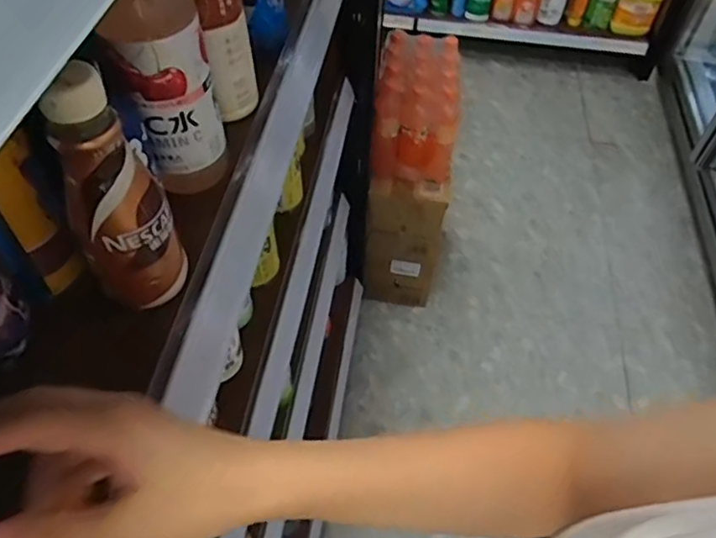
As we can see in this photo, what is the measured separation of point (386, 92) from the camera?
49.91 inches

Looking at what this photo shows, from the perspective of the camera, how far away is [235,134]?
511 mm

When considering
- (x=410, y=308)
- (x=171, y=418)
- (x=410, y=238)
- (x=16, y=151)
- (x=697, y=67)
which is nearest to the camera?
(x=171, y=418)

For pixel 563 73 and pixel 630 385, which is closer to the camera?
pixel 630 385

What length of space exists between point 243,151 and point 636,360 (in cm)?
158.6

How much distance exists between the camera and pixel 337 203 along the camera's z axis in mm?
1381

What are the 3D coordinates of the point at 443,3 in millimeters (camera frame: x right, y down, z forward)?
(376, -1159, 2607)

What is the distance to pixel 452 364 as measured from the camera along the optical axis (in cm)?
166.2

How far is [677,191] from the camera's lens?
229.8 cm

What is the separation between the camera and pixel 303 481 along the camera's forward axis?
304 mm

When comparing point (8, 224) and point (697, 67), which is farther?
point (697, 67)

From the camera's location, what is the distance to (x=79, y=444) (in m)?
0.26

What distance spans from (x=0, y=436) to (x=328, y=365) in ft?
4.15

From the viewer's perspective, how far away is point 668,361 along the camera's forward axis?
1716 mm

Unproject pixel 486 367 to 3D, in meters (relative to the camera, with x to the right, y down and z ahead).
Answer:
(0.364, 0.279, 1.684)

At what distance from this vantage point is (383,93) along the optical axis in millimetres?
1267

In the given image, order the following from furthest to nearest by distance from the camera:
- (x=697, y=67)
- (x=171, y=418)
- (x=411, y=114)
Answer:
(x=697, y=67), (x=411, y=114), (x=171, y=418)

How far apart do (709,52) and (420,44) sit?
5.360ft

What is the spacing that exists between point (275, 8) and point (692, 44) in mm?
2412

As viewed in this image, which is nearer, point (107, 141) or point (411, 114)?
point (107, 141)

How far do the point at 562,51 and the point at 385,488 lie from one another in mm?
2655

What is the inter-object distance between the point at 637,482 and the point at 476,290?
61.87 inches

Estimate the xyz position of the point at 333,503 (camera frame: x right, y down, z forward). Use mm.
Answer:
(-13, 122, 313)
